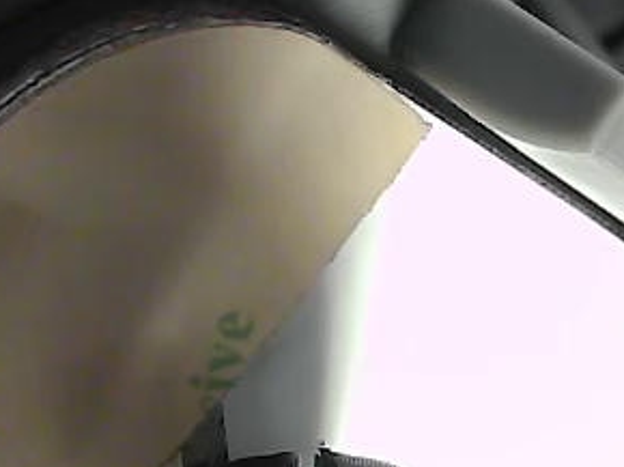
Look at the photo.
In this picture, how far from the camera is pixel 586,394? about 158 mm
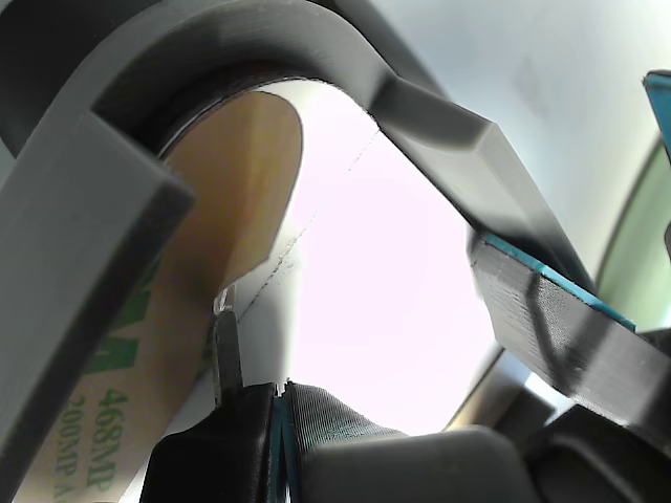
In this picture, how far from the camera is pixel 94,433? about 103 mm
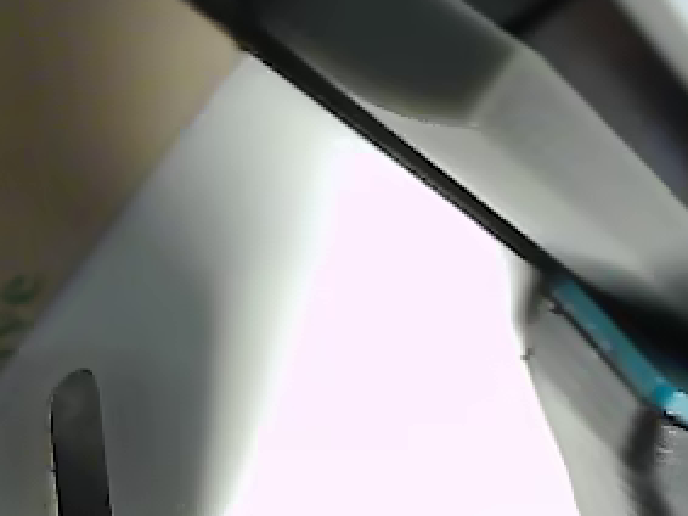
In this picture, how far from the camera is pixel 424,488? about 155 mm
